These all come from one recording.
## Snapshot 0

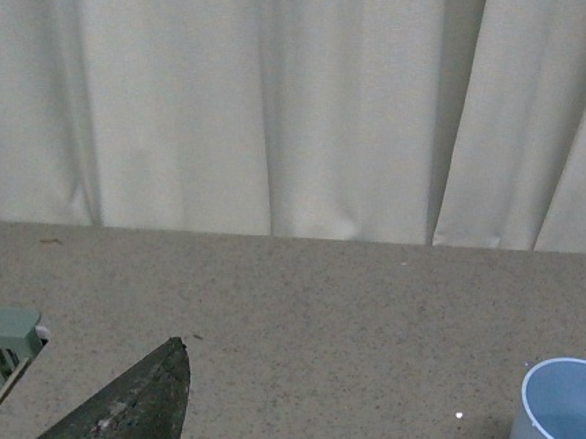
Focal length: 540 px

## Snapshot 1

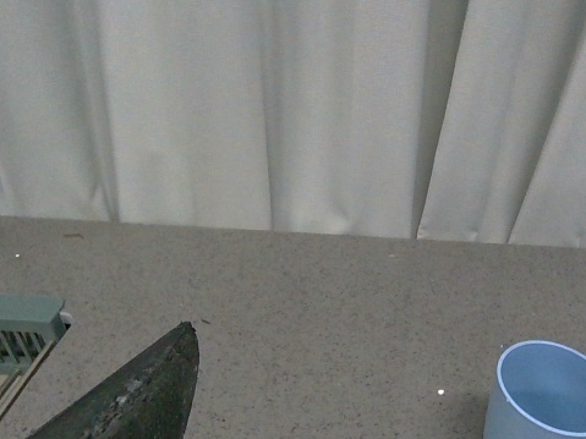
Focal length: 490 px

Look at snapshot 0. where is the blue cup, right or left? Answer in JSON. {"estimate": "right"}
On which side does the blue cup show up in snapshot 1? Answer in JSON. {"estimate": "right"}
